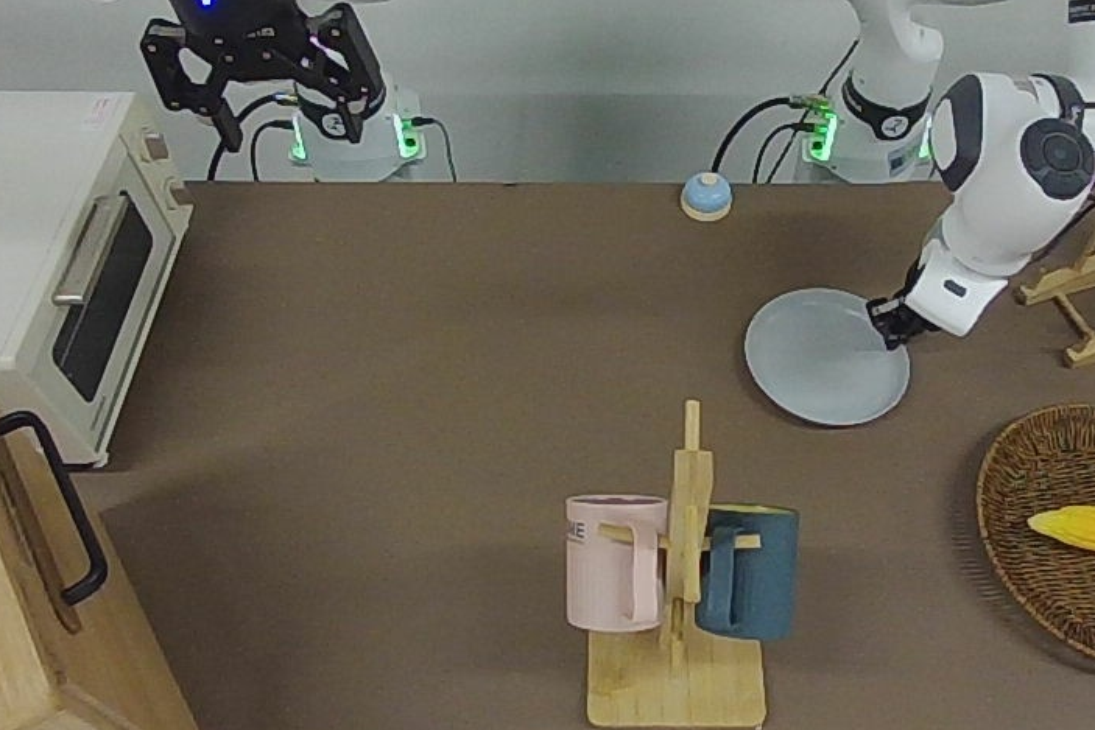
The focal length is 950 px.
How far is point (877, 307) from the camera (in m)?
1.01
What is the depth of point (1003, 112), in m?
0.83
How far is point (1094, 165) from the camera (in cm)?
78.8
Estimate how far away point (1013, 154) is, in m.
0.79
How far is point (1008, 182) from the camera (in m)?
0.80
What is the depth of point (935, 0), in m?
1.19
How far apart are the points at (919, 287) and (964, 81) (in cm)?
19.0
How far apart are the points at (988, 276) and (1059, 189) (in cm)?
12.1
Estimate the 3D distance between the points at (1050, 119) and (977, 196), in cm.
8.4
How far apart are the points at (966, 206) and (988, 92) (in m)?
0.10
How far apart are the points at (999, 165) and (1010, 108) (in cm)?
6.0
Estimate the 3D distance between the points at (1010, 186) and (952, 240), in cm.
9.5
